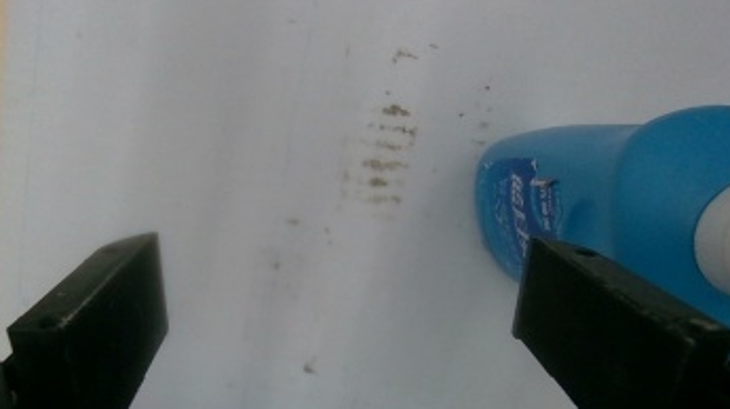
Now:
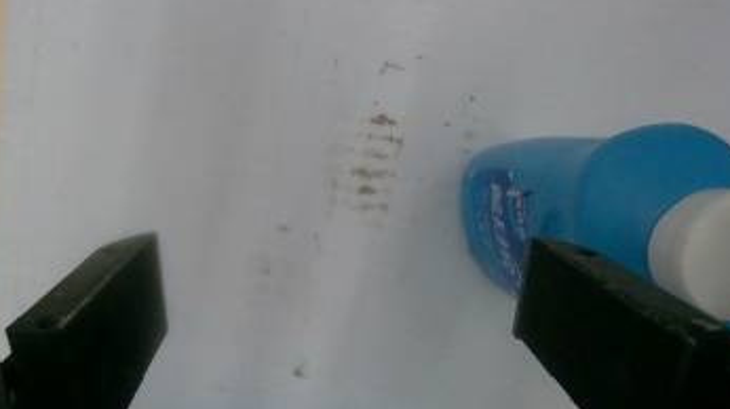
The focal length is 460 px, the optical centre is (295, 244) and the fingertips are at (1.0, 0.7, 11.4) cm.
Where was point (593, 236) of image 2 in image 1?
[631, 225]
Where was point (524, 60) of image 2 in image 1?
[541, 47]
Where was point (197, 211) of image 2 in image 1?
[202, 206]
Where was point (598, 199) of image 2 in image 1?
[636, 186]
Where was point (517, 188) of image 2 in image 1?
[542, 178]
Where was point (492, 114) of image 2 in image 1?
[509, 104]
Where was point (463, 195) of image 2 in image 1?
[478, 186]
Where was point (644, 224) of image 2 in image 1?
[690, 211]
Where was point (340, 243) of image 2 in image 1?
[351, 237]
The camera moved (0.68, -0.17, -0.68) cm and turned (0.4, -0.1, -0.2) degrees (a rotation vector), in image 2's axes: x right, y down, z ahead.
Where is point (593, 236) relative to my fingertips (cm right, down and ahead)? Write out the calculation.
Same point in image 1: (631, 225)
Lens distortion: small
Without the rotation = (631, 225) rotated by (-0.4, 0.1, 0.2) degrees = (632, 229)
Shift in x = 632 - 593 = 39 px
Pixels from centre = 632 - 295 = 337 px
Depth = (focal length * move right - pixels from centre * move ahead) / shift = (460 * 0.68 - 337 * (-0.68)) / 39 = (312.8 - (-229.16)) / 39 = 541.96 / 39 = 13.9 cm
Right of the camera = (x - centre x) * depth / focal length = (593 - 295) * 13.9 / 460 = 9.0 cm
Down from the camera = (y - centre y) * depth / focal length = (236 - 244) * 13.9 / 460 = -0.2 cm
Offset = (right, down, depth) - fingertips = (9.0, -0.2, 13.9) - (1.0, 0.7, 11.4) = (8.0, -0.9, 2.5) cm
Would the fingertips close on that exact spot? no
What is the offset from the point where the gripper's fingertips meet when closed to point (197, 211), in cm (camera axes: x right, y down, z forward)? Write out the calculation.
Same point in image 1: (202, 206)
Lens distortion: small
Without the rotation = (202, 206) rotated by (-0.4, 0.1, 0.2) degrees = (203, 209)
Shift in x = 203 - 197 = 6 px, too small to triangulate
Estimated depth ~ 31.5 cm
Right of the camera = (x - centre x) * depth / focal length = (197 - 295) * 31.5 / 460 = -6.7 cm
Down from the camera = (y - centre y) * depth / focal length = (211 - 244) * 31.5 / 460 = -2.3 cm
Offset = (right, down, depth) - fingertips = (-6.7, -2.3, 31.5) - (1.0, 0.7, 11.4) = (-7.7, -3.0, 20.1) cm
Would the fingertips close on that exact spot? no
